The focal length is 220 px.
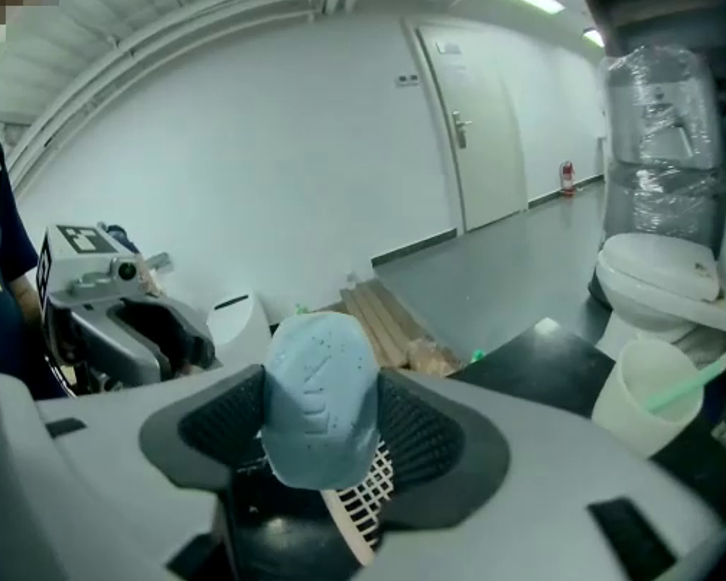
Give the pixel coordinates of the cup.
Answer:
(638,395)

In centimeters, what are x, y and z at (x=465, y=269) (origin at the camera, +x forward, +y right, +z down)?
(157.1, 75.8, -14.2)

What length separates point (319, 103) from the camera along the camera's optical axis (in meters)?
1.302

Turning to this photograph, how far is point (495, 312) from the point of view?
112.0 cm

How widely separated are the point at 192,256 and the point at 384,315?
1680mm

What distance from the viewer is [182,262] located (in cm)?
151.7

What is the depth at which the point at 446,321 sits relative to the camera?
117.5cm

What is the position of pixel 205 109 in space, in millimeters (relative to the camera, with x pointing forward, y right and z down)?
(1058, -1173, -1392)

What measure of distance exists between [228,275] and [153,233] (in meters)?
0.809

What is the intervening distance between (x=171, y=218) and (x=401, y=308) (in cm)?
201.5

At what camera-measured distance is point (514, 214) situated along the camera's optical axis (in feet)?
7.184

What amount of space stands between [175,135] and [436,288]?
232.9 cm

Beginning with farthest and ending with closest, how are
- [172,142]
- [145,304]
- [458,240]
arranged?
[458,240] > [172,142] > [145,304]

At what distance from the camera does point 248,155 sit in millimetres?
1332

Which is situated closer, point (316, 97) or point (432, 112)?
point (316, 97)

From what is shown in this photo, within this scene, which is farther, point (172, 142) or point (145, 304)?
point (172, 142)

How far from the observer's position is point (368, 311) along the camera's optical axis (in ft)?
5.318

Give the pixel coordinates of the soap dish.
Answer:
(363,502)

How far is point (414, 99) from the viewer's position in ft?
4.782
